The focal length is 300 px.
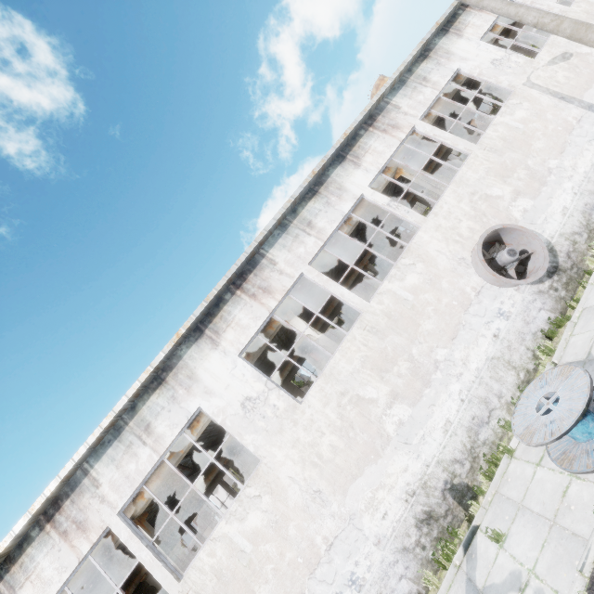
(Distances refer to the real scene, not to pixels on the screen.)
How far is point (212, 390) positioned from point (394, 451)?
19.6 ft

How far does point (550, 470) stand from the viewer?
6621 millimetres

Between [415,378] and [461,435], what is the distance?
2011 millimetres

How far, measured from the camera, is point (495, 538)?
669 cm

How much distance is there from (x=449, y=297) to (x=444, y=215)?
324 centimetres

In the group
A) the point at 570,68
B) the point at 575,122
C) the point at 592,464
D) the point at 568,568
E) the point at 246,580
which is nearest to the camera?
the point at 568,568

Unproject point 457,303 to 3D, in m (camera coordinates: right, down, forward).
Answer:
(5.44, 0.20, 10.09)

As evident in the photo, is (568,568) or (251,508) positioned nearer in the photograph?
(568,568)

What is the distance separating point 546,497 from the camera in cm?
631

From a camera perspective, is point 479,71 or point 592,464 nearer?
point 592,464

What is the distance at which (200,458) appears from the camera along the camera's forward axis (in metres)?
20.8

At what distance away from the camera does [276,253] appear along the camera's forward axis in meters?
11.2

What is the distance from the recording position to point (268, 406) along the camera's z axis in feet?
31.1

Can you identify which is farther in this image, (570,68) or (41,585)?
(570,68)

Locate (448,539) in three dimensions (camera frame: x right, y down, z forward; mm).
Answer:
(4115, 6582, 8055)

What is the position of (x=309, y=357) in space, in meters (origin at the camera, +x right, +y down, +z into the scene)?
(1.05, 5.11, 24.95)

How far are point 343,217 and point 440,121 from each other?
24.0 metres

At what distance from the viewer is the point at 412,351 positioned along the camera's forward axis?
31.8ft

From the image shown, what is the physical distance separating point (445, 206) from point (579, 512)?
9.43 metres

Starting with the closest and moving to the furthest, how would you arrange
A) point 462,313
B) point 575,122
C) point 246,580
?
point 246,580, point 462,313, point 575,122

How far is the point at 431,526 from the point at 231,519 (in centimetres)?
559

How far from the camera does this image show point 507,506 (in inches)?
280

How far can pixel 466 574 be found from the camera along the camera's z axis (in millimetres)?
6996
